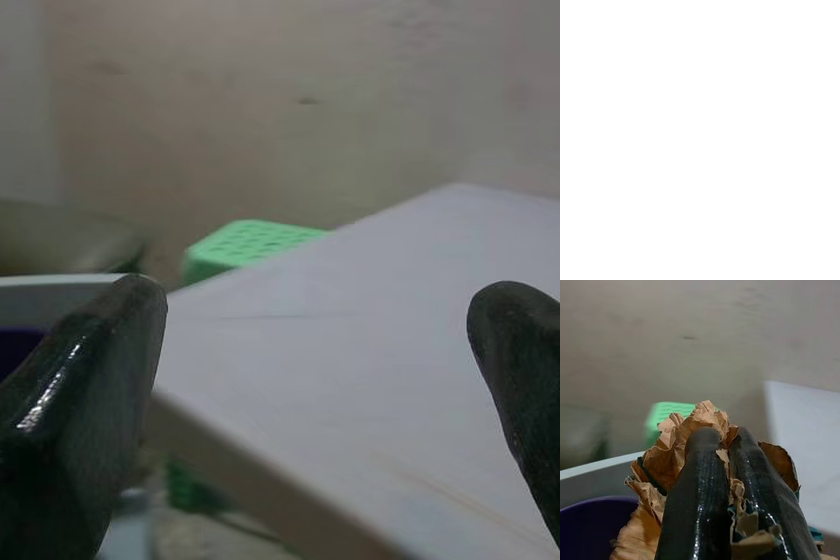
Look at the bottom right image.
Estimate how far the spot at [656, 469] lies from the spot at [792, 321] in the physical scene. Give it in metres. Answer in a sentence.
The real-world distance between the spot at [792, 321] and the spot at [656, 469] is approximately 0.902 meters.

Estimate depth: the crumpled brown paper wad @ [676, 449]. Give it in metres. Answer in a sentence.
The crumpled brown paper wad @ [676, 449] lies at roughly 0.107 meters from the camera.

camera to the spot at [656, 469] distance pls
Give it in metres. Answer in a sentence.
The z-distance from the camera to the spot at [656, 469] is 0.109 meters.

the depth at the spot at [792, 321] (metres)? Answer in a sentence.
Looking through the camera, the spot at [792, 321] is about 0.846 meters away.

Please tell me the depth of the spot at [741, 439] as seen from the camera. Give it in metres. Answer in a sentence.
The distance from the camera to the spot at [741, 439] is 0.083 meters.

